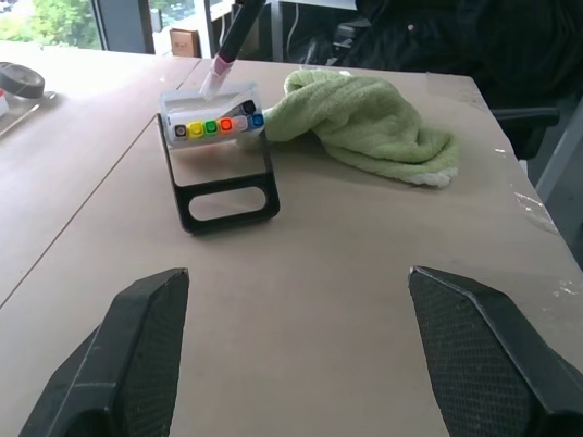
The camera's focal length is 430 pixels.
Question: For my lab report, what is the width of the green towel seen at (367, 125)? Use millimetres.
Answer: roughly 76 millimetres

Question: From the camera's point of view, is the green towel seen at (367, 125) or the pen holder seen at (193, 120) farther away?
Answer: I'd go with the green towel.

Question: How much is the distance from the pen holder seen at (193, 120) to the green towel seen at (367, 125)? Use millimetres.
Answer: About 164 millimetres.

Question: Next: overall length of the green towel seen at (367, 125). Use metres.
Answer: I make the green towel seen at (367, 125) about 0.161 metres.

